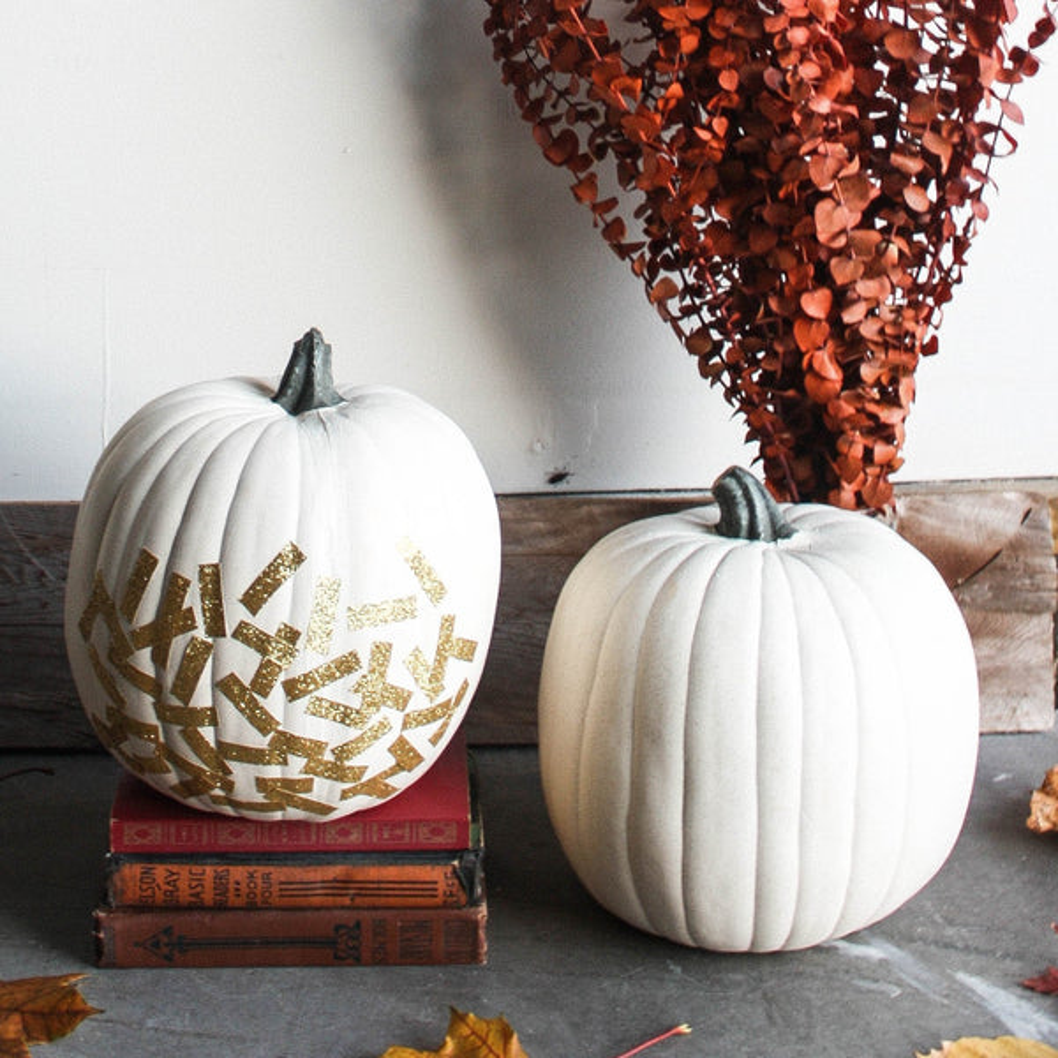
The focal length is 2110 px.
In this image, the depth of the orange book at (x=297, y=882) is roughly 107 cm.
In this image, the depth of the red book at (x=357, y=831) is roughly 108 cm.
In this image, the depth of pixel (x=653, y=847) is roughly 105 cm.
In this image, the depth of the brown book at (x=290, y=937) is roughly 108 cm.
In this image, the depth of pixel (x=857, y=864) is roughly 104 cm.
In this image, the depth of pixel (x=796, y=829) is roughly 103 cm.
